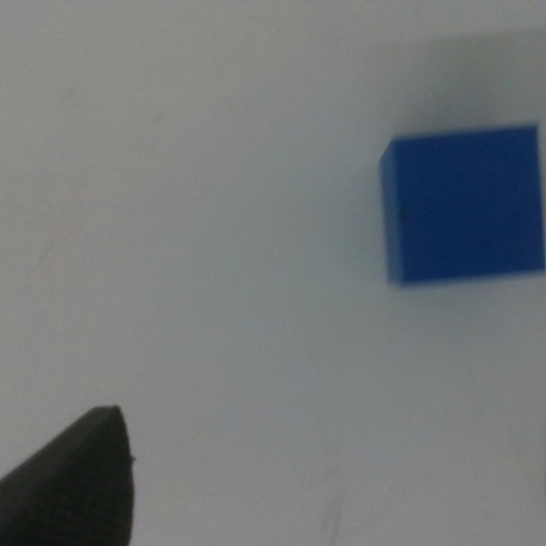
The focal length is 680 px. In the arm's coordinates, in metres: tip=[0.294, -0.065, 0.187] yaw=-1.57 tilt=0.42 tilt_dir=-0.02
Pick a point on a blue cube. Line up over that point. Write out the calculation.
Blue cube: pixel (461, 176)
Where the gripper would land: (338, 360)
Offset right in the picture ~ 0.043 m
Offset up in the picture ~ 0.064 m
Picture right, in the arm's axes = (cos(yaw), sin(yaw)) = (cos(-1.57), sin(-1.57)) = (0.001, -1.000)
Picture up, in the arm's axes = (-sin(yaw), cos(yaw)) = (1.000, 0.001)
Move = offset right * picture right + offset up * picture up = 0.043 * (0.001, -1.000) + 0.064 * (1.000, 0.001) = (0.064, -0.043) m
New position = tip + move = (0.294, -0.065) + (0.064, -0.043) = (0.358, -0.108) m
Distance to move = sqrt(0.064**2 + (-0.043)**2) = 0.077 m
Lined up before the move (within 0.02 m)? 0.077 >= 0.02, so no
